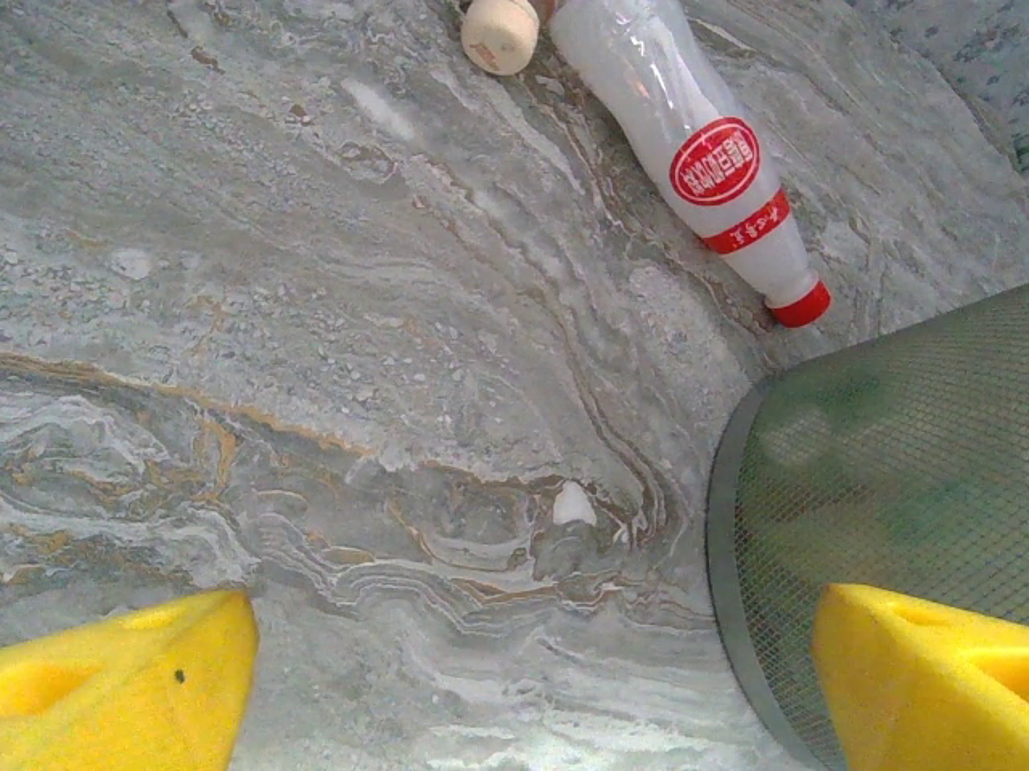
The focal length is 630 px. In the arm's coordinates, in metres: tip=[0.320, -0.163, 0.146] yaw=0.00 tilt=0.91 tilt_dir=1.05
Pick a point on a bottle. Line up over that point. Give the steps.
Bottle: at (634, 48)
Where the gripper would land: (308, 604)
Offset right in the image ≈ 0.104 m
Offset up in the image ≈ 0.231 m
Image right, in the arm's axes = (cos(yaw), sin(yaw)) = (cos(0.00), sin(0.00)) = (1.000, 0.000)
Image up, in the arm's axes = (-sin(yaw), cos(yaw)) = (0.000, 1.000)
Move = offset right * image right + offset up * image up = 0.104 * (1.000, 0.000) + 0.231 * (0.000, 1.000) = (0.104, 0.231) m
Goal = tip + move = (0.320, -0.163) + (0.104, 0.231) = (0.424, 0.068) m
Length of the move = sqrt(0.104^2 + 0.231^2) = 0.253 m
Already lined up (within 0.02 m)? 0.253 >= 0.02, so no
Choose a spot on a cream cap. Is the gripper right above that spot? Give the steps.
Cream cap: at (502, 28)
Where the gripper would land: (308, 604)
Offset right in the image ≈ 0.047 m
Offset up in the image ≈ 0.228 m
Image right, in the arm's axes = (cos(yaw), sin(yaw)) = (cos(0.00), sin(0.00)) = (1.000, 0.000)
Image up, in the arm's axes = (-sin(yaw), cos(yaw)) = (0.000, 1.000)
Move = offset right * image right + offset up * image up = 0.047 * (1.000, 0.000) + 0.228 * (0.000, 1.000) = (0.047, 0.228) m
Goal = tip + move = (0.320, -0.163) + (0.047, 0.228) = (0.367, 0.065) m
Length of the move = sqrt(0.047^2 + 0.228^2) = 0.233 m
Lined up (within 0.02 m)? 0.233 >= 0.02, so no
